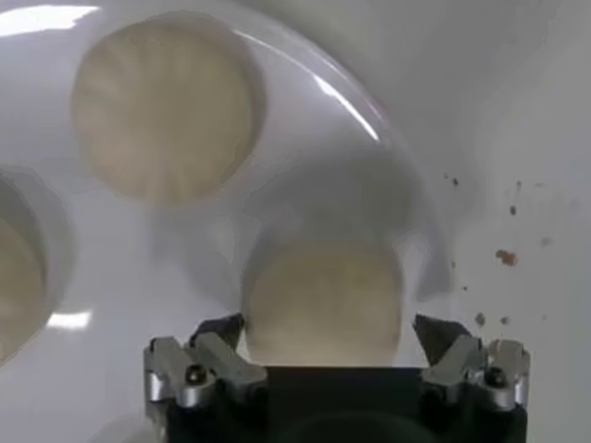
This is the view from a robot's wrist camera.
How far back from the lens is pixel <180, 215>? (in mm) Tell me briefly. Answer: Pixel <180, 215> is at a depth of 224mm.
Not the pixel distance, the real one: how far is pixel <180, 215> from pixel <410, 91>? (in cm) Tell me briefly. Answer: The estimated distance from pixel <410, 91> to pixel <180, 215> is 14.7cm.
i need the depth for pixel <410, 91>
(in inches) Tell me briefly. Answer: Looking through the camera, pixel <410, 91> is about 10.2in away.
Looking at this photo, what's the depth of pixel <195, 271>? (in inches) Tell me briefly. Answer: The camera sees pixel <195, 271> at a depth of 9.1in.
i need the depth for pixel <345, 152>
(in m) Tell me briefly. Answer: The z-distance from the camera to pixel <345, 152> is 0.240m.
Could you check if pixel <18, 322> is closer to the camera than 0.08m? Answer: No.
